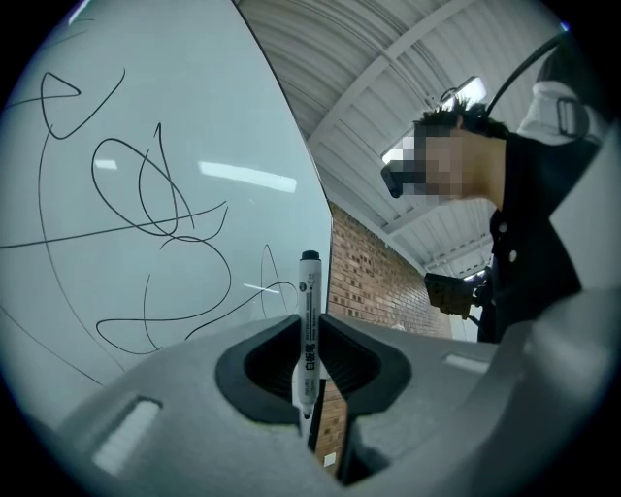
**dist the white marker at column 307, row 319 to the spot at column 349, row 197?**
about 203.9 centimetres

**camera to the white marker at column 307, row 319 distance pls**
about 9.6 centimetres

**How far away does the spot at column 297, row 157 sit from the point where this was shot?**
about 34.1 centimetres

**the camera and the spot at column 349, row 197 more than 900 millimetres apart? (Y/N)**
Y

